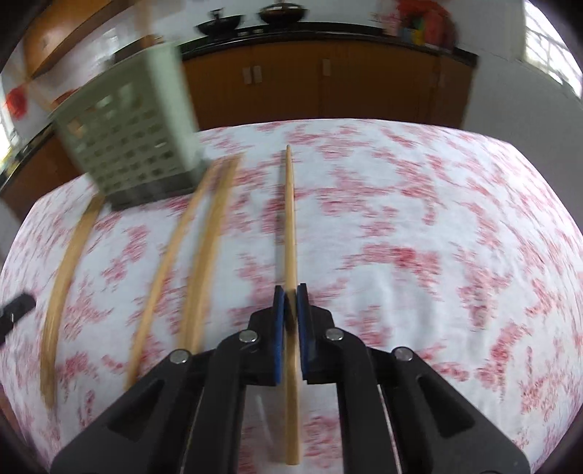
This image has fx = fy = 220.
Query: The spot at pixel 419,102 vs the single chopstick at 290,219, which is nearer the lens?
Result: single chopstick at 290,219
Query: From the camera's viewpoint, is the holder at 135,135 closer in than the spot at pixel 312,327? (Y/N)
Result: N.
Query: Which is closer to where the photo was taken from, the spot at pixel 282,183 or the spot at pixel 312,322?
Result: spot at pixel 312,322
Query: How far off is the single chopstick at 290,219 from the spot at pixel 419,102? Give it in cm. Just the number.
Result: 153.5
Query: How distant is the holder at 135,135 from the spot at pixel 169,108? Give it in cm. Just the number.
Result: 3.9
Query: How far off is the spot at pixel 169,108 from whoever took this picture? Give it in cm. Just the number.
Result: 13.2
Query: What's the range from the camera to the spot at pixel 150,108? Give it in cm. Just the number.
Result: 12.4
